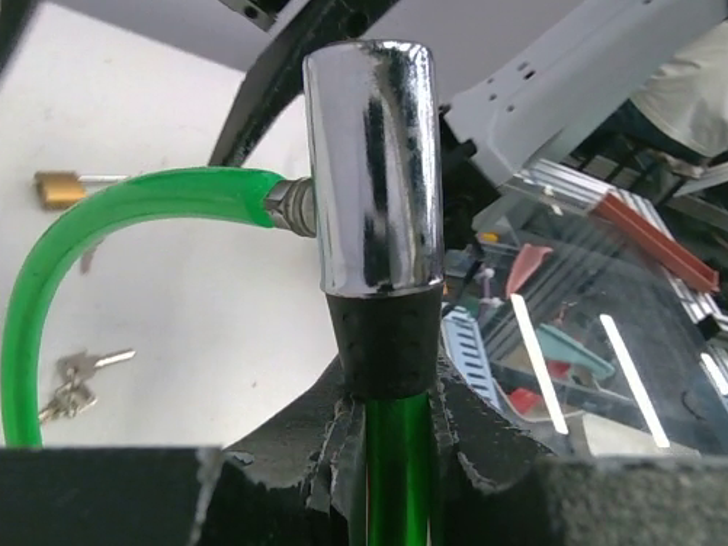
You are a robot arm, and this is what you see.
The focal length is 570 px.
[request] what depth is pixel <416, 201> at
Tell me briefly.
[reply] Relative to the camera, pixel <416, 201> sits at a depth of 3.5 inches.
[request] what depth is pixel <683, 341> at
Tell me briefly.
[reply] Relative to the camera, pixel <683, 341> sits at a depth of 26.6 inches.
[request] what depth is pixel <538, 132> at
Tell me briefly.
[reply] Relative to the camera, pixel <538, 132> sits at a depth of 16.1 inches.
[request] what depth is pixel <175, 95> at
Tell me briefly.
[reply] Relative to the camera, pixel <175, 95> sits at a depth of 22.5 inches.
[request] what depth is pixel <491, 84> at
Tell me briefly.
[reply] Relative to the camera, pixel <491, 84> sits at a depth of 16.4 inches.
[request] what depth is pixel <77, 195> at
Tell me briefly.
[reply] Relative to the camera, pixel <77, 195> sits at a depth of 16.6 inches.
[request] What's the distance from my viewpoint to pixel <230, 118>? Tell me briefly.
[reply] Along the camera's viewing axis, pixel <230, 118> is 8.3 inches out.
